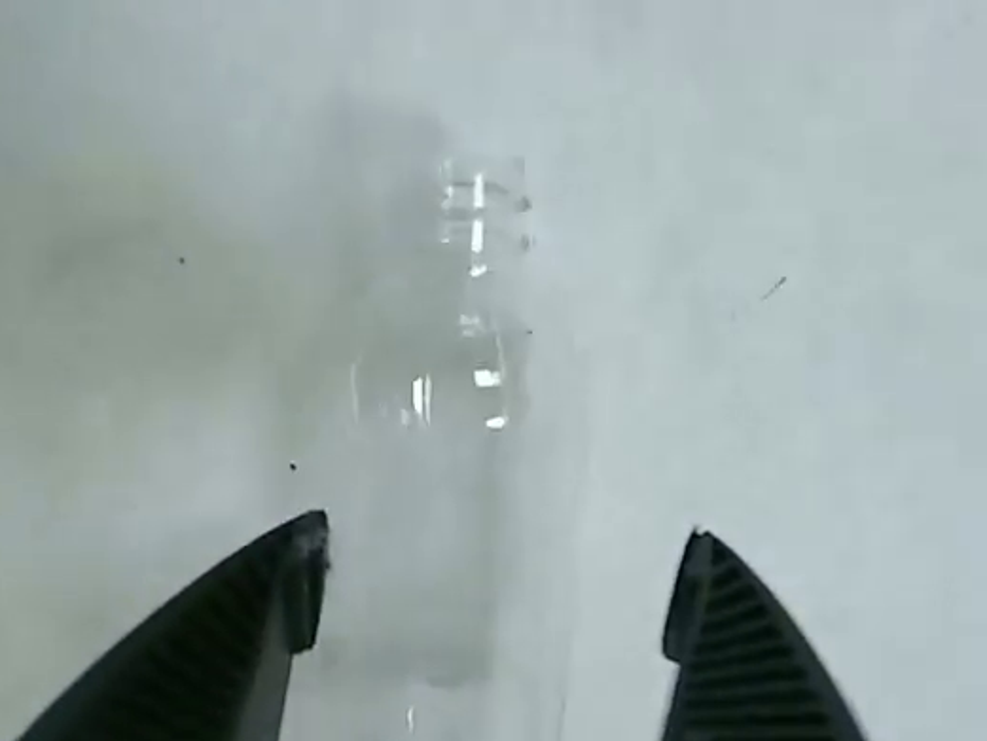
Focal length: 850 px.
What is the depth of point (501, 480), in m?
0.16
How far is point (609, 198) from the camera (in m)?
0.14
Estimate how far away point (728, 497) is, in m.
0.16
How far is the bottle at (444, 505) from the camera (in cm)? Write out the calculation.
Physical size ≈ 2.9 cm
Edge pixels: (358, 508), (506, 504)
Size in the image = √((506 - 358)² + (508 - 504)²) = 148 px
Depth = focal length × physical size / size in the image = 850 × 2.9 / 148 = 16.7 cm
